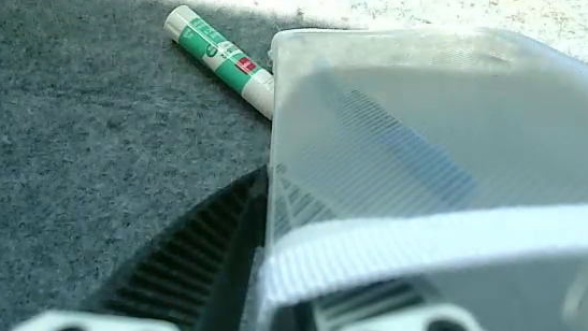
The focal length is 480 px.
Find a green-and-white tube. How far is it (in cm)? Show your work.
Position in the image: (220, 58)
Opposite edges: (214, 73), (236, 46)
Span in pixels = √((236 − 214)² + (73 − 46)²) = 35 px
True span ≈ 1.9 cm
Depth = focal length × true span / span in pixels = 480 × 1.9 / 35 = 26.1 cm
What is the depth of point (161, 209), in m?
0.265
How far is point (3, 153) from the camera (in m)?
0.276
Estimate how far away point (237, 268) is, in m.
0.104
